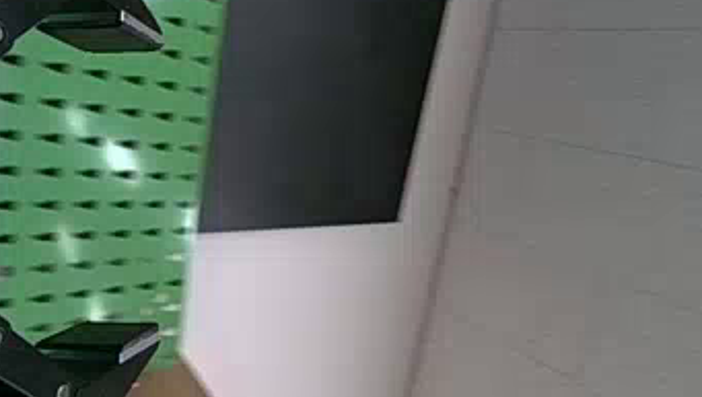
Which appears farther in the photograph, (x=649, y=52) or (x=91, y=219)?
(x=649, y=52)

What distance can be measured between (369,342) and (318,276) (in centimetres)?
34.1

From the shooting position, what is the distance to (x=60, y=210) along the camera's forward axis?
0.665m

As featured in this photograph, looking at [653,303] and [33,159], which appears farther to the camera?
[653,303]

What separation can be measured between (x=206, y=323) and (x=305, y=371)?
0.351 metres

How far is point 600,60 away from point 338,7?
0.669 metres

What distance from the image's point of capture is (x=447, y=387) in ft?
4.713

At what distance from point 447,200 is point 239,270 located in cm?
70.6

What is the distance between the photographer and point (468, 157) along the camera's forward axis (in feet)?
4.527

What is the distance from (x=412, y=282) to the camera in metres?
1.401

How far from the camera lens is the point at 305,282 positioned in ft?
3.672

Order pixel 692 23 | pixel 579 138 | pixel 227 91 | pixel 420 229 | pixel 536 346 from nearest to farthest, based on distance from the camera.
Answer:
pixel 227 91
pixel 692 23
pixel 579 138
pixel 536 346
pixel 420 229

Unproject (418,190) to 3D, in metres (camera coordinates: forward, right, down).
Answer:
(1.306, 0.200, -0.025)

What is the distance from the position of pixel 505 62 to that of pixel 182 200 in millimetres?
985

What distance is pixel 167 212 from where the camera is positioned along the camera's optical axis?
76.5 cm

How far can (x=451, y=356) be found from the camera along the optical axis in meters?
1.423

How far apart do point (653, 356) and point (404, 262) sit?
0.658 m

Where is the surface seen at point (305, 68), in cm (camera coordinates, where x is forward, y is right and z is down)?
(92.6, -9.4, -27.1)

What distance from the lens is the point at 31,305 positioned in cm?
67.6

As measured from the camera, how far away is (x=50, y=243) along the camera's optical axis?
2.194 ft

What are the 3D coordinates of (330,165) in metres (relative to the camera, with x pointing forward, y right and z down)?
(1.043, -0.047, -0.077)

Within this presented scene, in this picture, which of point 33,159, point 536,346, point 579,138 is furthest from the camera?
point 536,346

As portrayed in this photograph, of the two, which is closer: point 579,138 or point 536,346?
point 579,138
